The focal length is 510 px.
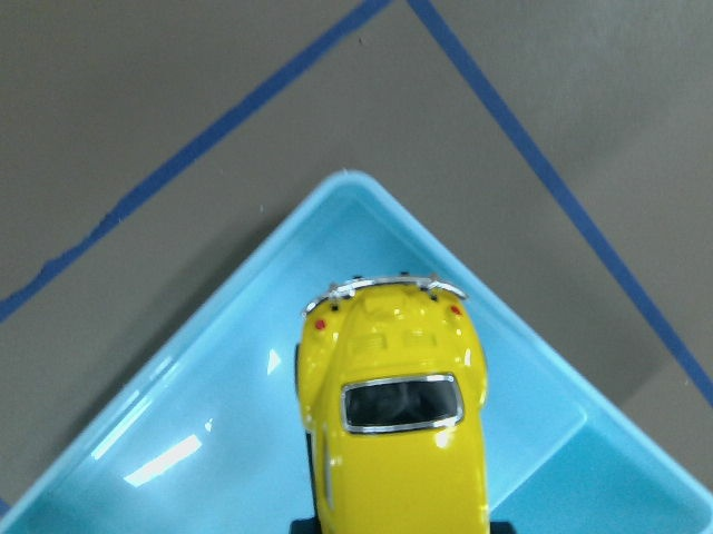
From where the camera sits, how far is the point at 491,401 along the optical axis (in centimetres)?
32.4

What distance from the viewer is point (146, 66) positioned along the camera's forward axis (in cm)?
28.3

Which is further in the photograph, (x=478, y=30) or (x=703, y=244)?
(x=703, y=244)

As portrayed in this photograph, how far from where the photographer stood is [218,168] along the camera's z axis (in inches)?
11.63

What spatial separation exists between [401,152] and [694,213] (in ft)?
0.611

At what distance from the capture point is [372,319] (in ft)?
0.393

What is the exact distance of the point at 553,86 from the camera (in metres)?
0.297

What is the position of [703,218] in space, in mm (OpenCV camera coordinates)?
(215, -29, 317)

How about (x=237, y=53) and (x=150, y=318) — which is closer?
(x=237, y=53)

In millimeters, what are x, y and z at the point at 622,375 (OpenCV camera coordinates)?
(173, 72, 334)

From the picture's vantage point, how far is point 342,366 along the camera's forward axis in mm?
117

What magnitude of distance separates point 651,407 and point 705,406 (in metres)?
0.038

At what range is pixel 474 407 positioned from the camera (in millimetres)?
114

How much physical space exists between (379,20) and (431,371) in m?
0.234

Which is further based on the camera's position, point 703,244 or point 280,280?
point 703,244

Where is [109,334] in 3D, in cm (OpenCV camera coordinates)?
(-14.8, 4.2, 30.8)

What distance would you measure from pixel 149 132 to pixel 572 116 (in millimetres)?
244

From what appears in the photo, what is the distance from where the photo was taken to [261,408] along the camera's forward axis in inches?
12.22

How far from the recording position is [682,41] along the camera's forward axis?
0.972ft

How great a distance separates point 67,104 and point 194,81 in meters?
0.072

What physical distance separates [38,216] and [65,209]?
0.63 inches
